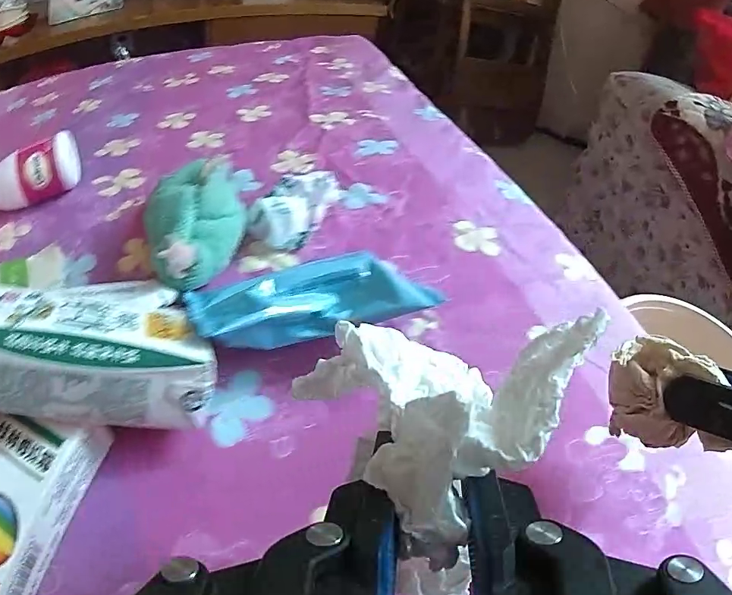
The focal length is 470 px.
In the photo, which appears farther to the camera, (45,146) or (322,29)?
(322,29)

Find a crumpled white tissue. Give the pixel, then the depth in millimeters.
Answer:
(449,405), 93 millimeters

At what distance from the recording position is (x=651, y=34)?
1.239 metres

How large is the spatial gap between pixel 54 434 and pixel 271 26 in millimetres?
1374

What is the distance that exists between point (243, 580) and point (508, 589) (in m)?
0.046

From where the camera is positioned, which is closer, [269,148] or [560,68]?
[269,148]

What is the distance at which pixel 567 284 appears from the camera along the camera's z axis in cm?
31.2

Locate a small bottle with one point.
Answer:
(24, 177)

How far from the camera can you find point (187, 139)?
40.3cm

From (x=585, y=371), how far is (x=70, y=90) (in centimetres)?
68.2

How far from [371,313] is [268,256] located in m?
0.104

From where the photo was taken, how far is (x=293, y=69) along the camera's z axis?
1.872 feet

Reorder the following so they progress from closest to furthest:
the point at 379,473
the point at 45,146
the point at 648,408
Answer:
1. the point at 379,473
2. the point at 648,408
3. the point at 45,146

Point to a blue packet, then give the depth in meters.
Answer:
(305,306), 0.215 meters

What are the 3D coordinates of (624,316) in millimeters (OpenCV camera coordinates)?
(185, 12, 298)

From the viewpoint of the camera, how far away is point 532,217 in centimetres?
37.2

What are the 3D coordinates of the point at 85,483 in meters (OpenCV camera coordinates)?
(-0.130, 0.080, 0.171)

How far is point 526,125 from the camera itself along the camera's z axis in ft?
4.852

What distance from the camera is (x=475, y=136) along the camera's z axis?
145.0 centimetres

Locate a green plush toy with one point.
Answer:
[195,227]

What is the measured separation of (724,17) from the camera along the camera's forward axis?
699 millimetres
